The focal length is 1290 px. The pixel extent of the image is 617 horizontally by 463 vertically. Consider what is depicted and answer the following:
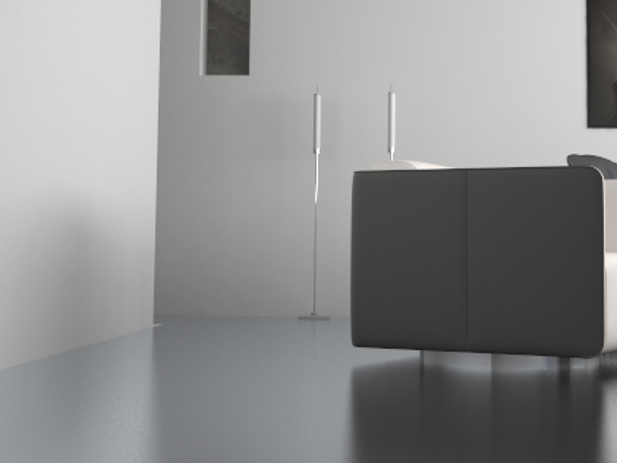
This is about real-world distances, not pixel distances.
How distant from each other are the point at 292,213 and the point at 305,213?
0.27ft

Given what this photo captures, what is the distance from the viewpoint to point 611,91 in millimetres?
7824

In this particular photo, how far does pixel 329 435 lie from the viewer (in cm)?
259

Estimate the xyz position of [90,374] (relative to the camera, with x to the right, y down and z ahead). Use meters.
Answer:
(-0.65, 0.42, 3.88)

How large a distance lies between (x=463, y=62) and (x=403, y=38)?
1.30 feet

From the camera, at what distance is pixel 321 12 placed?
26.1 ft

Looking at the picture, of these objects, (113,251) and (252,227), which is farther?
(252,227)

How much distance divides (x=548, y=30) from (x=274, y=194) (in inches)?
77.4

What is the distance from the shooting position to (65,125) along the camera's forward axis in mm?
4717

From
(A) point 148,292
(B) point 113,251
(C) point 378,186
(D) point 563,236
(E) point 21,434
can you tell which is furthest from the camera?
(A) point 148,292

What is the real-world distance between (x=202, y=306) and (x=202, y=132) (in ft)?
3.52

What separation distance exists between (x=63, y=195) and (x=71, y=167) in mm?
144

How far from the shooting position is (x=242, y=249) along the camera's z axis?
7.95 meters

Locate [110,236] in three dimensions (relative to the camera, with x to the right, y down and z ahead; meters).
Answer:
(-0.84, 0.02, 5.53)

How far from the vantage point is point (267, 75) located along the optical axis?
7960 millimetres

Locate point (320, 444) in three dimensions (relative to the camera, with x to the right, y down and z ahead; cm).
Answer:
(2, 40, 247)

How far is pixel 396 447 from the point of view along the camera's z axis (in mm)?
2441

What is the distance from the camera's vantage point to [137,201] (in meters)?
6.08

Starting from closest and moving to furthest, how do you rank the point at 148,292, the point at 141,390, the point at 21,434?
the point at 21,434, the point at 141,390, the point at 148,292

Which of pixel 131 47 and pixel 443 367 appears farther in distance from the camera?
pixel 131 47

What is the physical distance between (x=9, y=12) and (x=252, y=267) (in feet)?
13.4

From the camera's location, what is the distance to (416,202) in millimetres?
4397

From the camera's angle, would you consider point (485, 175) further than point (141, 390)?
Yes
